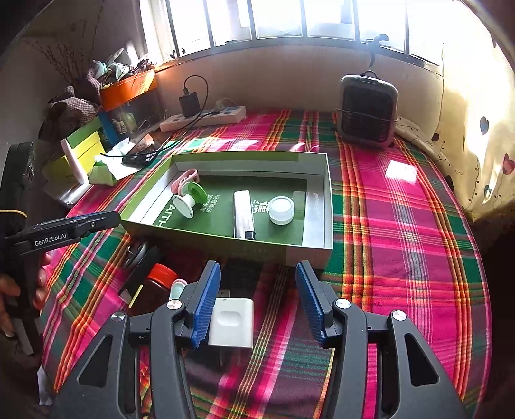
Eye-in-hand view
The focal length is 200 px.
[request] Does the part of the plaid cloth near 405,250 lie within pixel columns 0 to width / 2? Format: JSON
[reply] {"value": "no"}
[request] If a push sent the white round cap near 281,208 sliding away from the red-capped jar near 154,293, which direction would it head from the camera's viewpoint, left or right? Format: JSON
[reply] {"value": "right"}
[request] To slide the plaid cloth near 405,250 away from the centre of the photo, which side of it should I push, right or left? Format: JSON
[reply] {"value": "left"}
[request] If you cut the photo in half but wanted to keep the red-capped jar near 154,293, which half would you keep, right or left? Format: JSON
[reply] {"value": "left"}
